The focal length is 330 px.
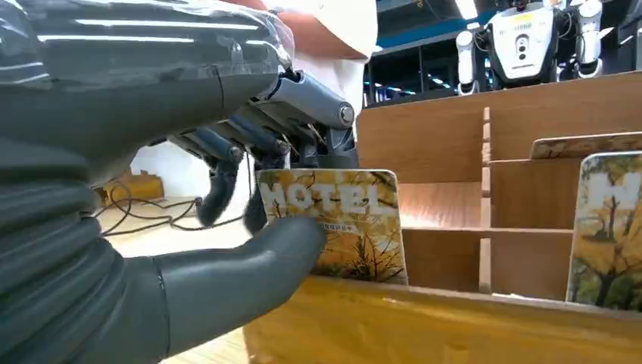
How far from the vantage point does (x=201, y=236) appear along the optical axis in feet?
1.475
